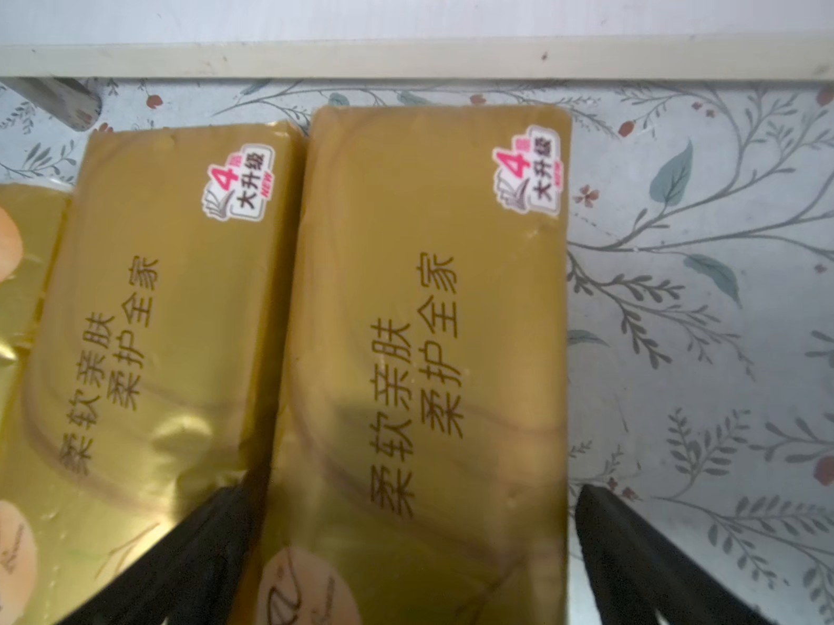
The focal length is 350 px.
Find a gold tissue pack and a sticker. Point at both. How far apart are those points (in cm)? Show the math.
Gold tissue pack: pixel (141, 414), depth ≈ 9.8 cm
Sticker: pixel (530, 167), depth ≈ 9.7 cm
Difference in the image plane ≈ 12.5 cm
Depth difference = 9.8 - 9.7 = 0.1 cm
Straight-line distance = √(difference in the image plane² + depth difference²) = √(12.5² + 0.1²) = 12.5 cm
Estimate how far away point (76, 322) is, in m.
0.107
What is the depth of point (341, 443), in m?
0.088
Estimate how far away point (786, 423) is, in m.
0.140
